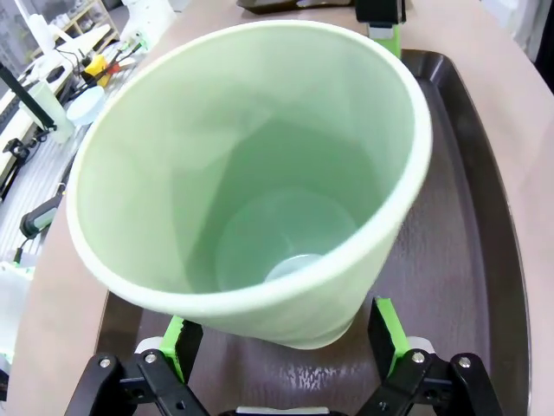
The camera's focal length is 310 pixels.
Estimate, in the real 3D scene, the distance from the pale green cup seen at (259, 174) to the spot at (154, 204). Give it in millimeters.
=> roughly 52 mm
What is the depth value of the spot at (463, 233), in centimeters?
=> 20.2 cm from the camera.
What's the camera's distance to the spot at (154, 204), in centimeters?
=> Roughly 11.4 cm from the viewpoint.
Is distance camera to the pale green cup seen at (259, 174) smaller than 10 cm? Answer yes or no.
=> no
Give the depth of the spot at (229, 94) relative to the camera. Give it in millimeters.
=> Around 116 mm.
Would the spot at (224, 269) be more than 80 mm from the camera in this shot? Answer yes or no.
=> yes
